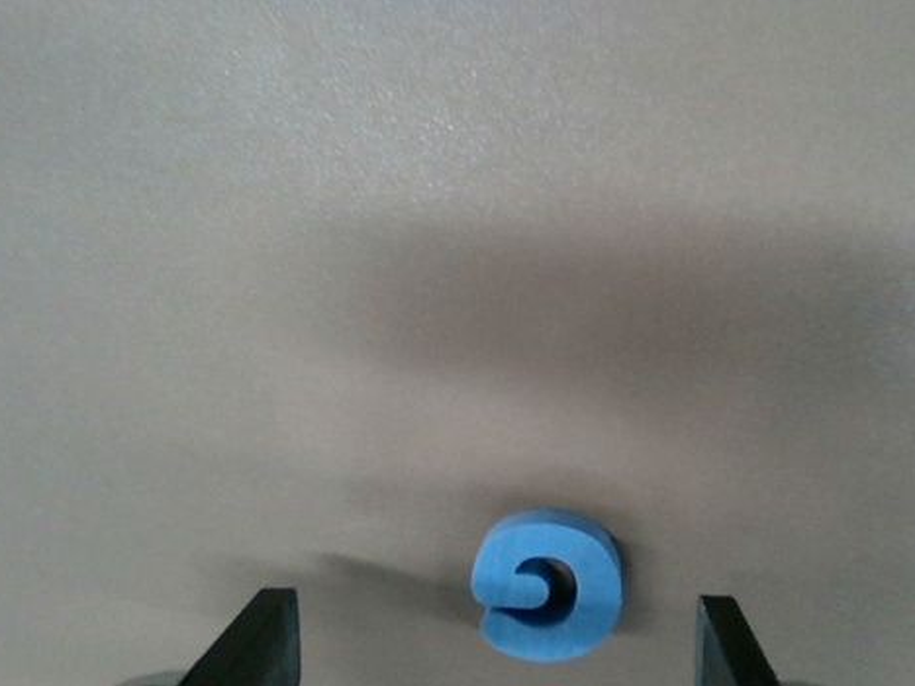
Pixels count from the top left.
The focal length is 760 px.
### Check the distance from my fingertips to the curled blue foam letter. Answer in metres.
Approximately 0.017 meters.

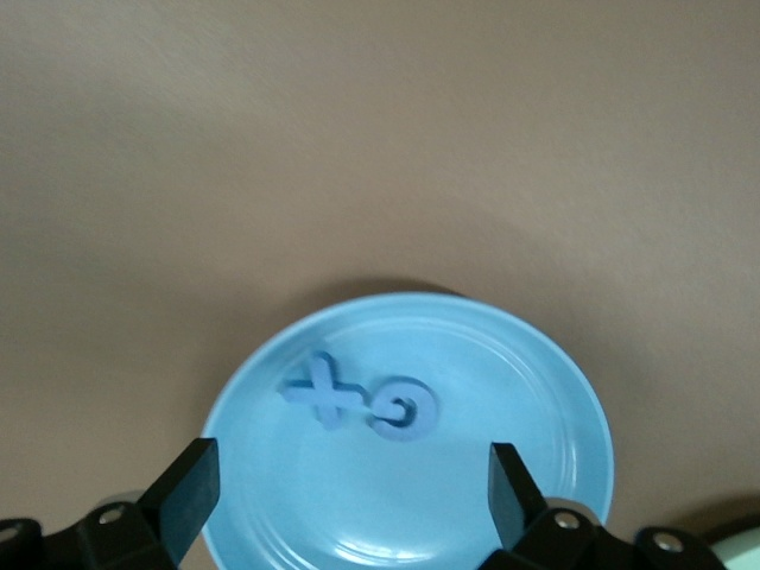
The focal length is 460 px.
### Check the distance from my fingertips to the blue plate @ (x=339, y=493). Answer in metres.
Approximately 0.087 meters.

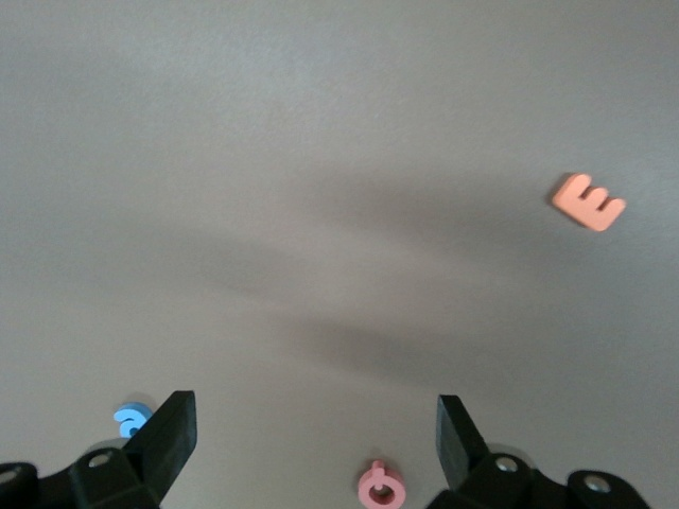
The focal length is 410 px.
### Check the distance from my fingertips to the blue D-like letter. Answer in metres.
Approximately 0.189 meters.

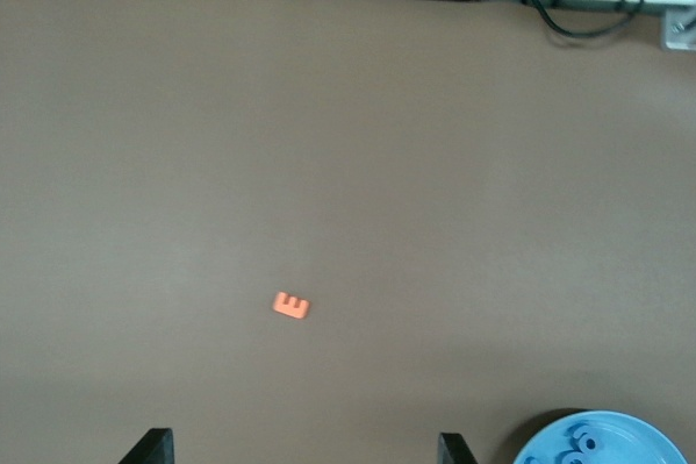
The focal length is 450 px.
### Check the distance from my fingertips to the blue plate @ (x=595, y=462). Answer in metres.
Approximately 0.429 meters.

